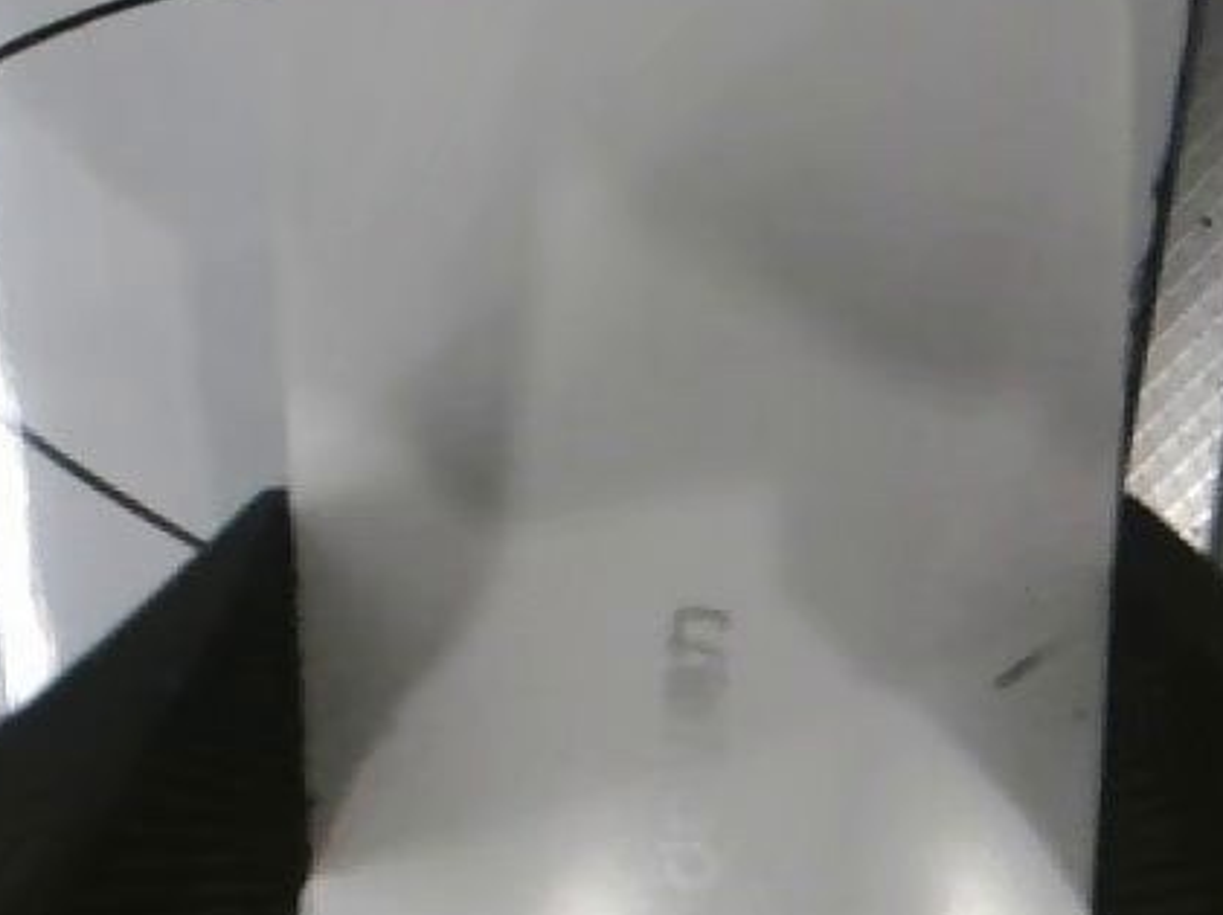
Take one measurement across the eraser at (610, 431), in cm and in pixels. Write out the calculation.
True size: about 5.9 cm
Edge pixels: (289, 431), (1111, 431)
Apparent size = 1111 - 289 = 822 px
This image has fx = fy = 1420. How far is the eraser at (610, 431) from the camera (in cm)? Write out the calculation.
Distance = focal length * true size / apparent size = 1420 * 5.9 / 822 = 10.2 cm
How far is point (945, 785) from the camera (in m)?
0.11
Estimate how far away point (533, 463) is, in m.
0.10
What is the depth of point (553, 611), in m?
0.10
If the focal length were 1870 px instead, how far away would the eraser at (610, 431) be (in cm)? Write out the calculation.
Distance = focal length * true size / apparent size = 1870 * 5.9 / 822 = 13.4 cm
